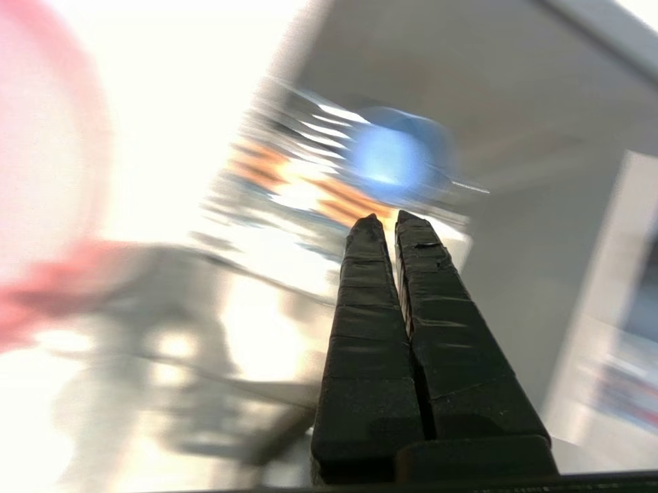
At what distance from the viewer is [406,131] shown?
571 mm

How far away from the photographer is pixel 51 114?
24.0 cm

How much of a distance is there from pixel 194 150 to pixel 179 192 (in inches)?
0.98

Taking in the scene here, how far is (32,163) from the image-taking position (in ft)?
0.777

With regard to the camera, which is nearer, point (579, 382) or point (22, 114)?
point (22, 114)

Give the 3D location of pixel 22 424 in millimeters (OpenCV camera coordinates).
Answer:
(-156, 91, 236)

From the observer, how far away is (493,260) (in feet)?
1.921

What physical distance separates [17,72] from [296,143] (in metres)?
0.347

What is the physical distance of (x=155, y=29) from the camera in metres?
0.253

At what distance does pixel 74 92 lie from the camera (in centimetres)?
24.2

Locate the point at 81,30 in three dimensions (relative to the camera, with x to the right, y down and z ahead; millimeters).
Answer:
(-130, -114, 244)

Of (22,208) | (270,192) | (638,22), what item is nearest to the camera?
(22,208)

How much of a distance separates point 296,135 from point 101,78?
0.330 meters

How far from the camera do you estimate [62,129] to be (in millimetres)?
241

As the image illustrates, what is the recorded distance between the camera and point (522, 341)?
0.466 metres

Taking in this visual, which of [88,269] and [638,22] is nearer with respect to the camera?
[88,269]

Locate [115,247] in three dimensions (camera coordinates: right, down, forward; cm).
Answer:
(-11.2, 0.1, 24.4)

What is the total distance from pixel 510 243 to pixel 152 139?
46.5 centimetres

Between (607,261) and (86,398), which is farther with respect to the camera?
(607,261)

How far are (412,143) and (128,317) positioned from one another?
0.429 m

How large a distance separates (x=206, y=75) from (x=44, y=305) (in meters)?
0.149

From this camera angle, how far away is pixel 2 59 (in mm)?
236

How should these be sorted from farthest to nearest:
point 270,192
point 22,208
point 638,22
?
point 270,192
point 638,22
point 22,208
